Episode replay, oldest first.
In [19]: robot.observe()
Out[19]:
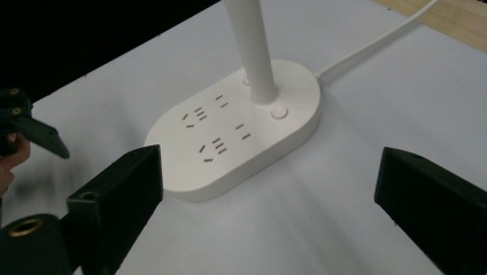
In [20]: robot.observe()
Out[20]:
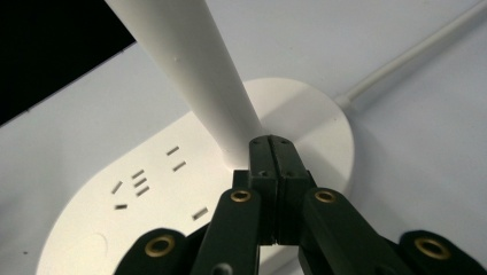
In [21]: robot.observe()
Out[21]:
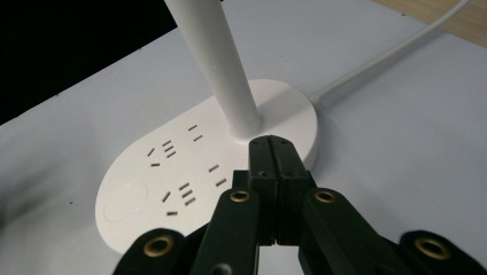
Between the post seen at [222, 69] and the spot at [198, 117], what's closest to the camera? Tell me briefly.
The post seen at [222, 69].

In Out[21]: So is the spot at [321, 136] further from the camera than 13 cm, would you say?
Yes.

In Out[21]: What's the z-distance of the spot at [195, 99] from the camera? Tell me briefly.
The spot at [195, 99] sits about 26.7 cm away.

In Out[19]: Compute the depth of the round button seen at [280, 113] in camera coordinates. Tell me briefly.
Around 22.1 cm.

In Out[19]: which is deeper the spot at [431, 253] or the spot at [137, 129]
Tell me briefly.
The spot at [137, 129] is the more distant one.

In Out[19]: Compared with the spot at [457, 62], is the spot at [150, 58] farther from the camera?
Yes.

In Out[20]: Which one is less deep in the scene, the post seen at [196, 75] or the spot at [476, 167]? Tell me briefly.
Going with the post seen at [196, 75].

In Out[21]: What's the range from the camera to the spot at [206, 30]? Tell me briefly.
Somewhere near 11.3 cm.

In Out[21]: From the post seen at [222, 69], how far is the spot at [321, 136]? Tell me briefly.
It comes to 11.0 cm.

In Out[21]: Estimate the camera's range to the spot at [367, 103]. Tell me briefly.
The depth is 20.8 cm.

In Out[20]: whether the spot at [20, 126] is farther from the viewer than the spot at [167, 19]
Yes.

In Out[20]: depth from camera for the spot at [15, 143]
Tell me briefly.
The spot at [15, 143] sits about 26.5 cm away.

